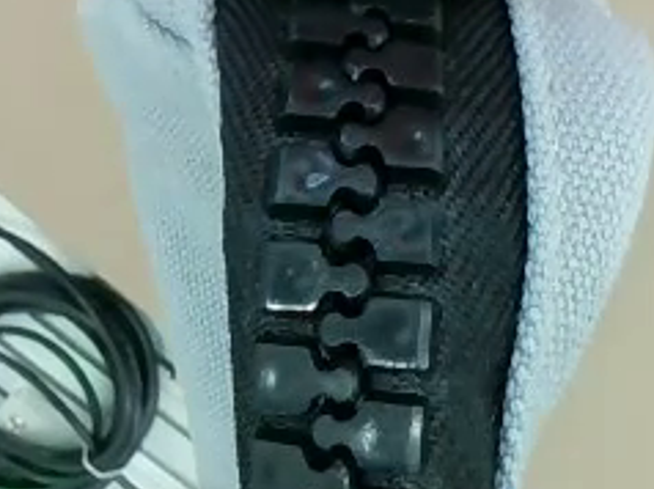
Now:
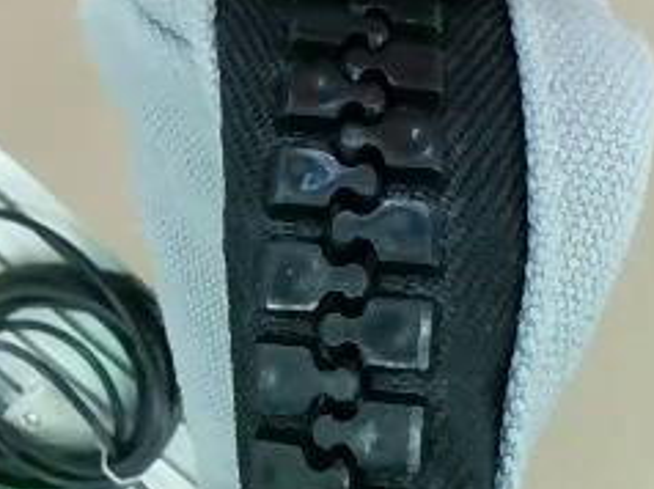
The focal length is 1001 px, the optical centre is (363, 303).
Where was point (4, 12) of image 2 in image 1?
out of view
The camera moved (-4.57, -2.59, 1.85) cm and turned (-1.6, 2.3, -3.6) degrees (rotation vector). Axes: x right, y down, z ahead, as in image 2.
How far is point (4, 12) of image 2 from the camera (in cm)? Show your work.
Same point in image 1: out of view, so can't triangulate
Estimated depth: about 34.9 cm
